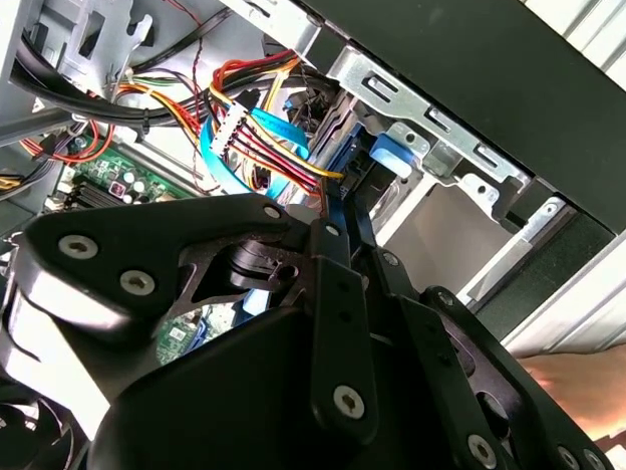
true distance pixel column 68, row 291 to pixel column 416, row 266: 0.216 meters
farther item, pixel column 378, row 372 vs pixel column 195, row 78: Pixel column 195, row 78
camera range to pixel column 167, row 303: 0.069 meters
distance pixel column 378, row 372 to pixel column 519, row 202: 0.098 meters
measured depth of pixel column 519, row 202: 0.147 meters
